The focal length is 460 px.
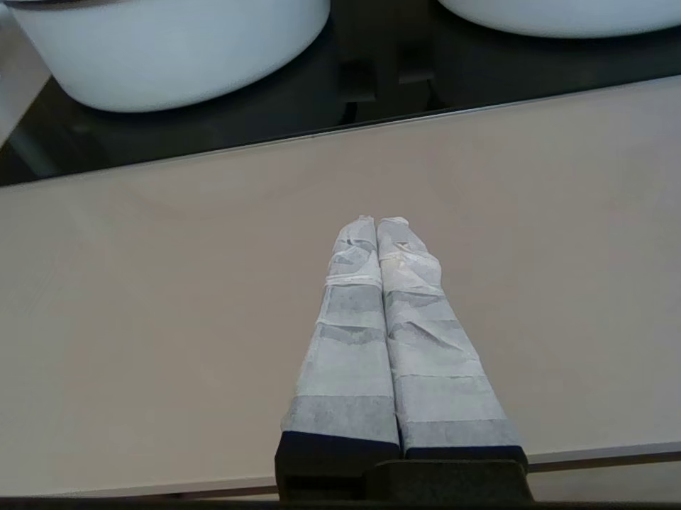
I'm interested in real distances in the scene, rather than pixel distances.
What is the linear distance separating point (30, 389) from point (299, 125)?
0.284m

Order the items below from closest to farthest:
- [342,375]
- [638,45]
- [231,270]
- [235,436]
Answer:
[342,375], [235,436], [231,270], [638,45]

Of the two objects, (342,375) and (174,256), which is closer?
(342,375)

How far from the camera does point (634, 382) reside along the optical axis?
0.229m

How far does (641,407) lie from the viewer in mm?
221

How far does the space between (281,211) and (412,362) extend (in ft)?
0.880

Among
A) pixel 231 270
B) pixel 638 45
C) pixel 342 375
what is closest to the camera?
pixel 342 375

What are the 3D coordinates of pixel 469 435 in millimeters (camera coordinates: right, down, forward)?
(22, 31, 78)

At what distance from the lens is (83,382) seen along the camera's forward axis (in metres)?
0.277

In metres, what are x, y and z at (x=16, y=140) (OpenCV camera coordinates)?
(-0.336, -0.119, 0.475)

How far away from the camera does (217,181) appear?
38.2cm

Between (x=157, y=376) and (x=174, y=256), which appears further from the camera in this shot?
(x=174, y=256)

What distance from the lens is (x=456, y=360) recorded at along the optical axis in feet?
0.303

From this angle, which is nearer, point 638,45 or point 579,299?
point 579,299

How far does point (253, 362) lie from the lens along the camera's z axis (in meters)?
0.269

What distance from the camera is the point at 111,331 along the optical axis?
0.299 metres

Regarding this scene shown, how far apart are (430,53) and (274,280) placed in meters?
0.292

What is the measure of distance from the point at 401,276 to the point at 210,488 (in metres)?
0.176

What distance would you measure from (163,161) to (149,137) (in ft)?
0.159

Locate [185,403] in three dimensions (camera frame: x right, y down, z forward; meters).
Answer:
(-0.088, 0.084, 0.258)

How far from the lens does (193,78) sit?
434mm

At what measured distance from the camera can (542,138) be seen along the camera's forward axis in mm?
354

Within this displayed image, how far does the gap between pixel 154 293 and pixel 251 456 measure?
0.453 ft
